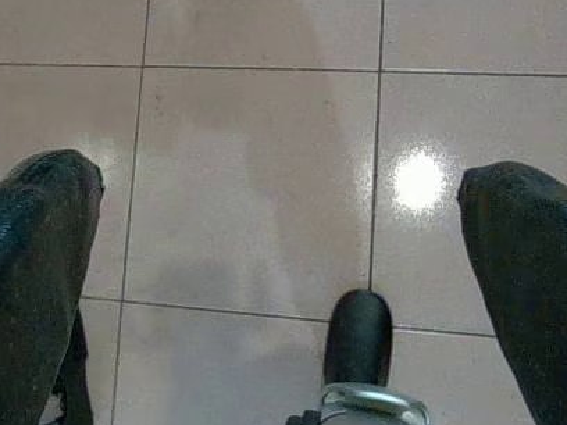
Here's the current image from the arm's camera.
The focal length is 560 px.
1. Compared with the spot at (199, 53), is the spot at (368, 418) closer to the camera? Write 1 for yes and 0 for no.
1
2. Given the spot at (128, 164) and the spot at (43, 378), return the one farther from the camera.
The spot at (128, 164)
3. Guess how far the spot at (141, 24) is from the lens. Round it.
Around 27 in
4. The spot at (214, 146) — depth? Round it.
Around 27 in
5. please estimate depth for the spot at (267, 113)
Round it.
Around 26 in
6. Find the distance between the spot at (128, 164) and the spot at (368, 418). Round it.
Around 18 in
